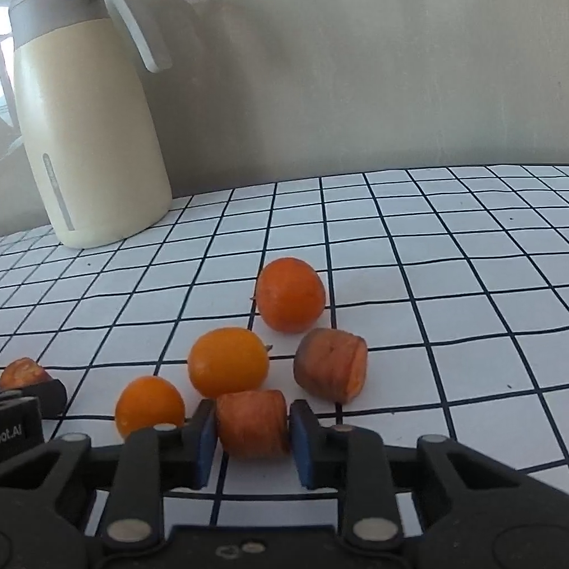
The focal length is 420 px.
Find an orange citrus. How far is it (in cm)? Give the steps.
Location: (228, 360)
Opposite edges: (188, 369), (267, 352)
Apparent size = √((267 − 188)² + (369 − 352)²) = 81 px
True size ≈ 3.6 cm
Depth = focal length × true size ÷ apparent size = 420 × 3.6 ÷ 81 = 18.7 cm
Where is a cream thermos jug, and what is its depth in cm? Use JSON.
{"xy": [88, 130], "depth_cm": 32.7}
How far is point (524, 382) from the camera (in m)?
0.163
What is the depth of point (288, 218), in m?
0.355
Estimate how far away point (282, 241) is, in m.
0.322
